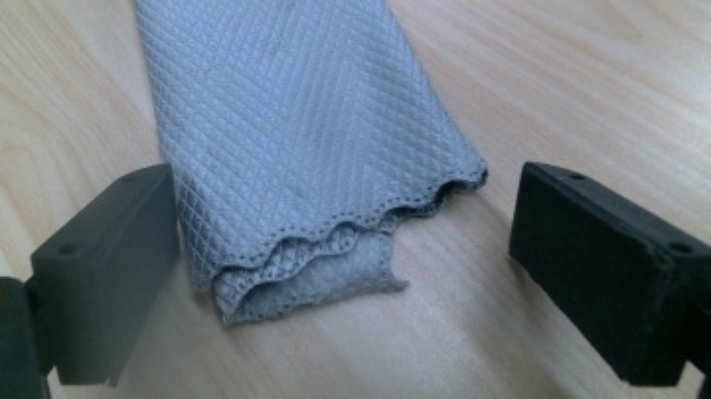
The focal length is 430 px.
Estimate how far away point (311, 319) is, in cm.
9.5
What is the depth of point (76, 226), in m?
0.064
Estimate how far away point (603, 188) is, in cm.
7.4
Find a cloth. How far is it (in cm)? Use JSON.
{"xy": [283, 74], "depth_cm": 11.6}
